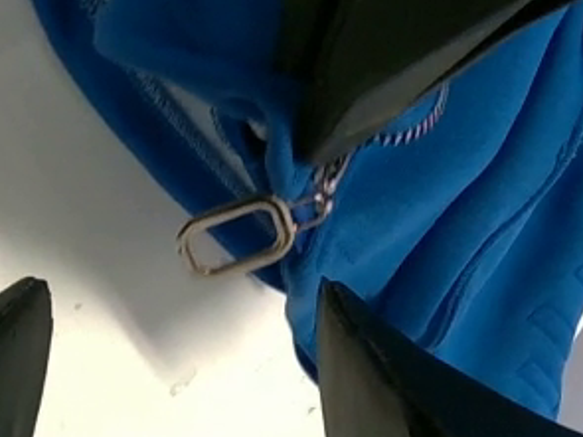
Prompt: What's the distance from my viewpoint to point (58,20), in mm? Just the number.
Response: 217

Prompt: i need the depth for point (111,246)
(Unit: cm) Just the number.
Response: 25.8

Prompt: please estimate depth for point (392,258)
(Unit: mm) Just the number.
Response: 210

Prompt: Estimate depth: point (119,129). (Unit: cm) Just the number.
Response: 23.7

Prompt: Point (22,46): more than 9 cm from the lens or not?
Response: yes

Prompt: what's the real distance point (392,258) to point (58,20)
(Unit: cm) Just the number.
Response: 11.6

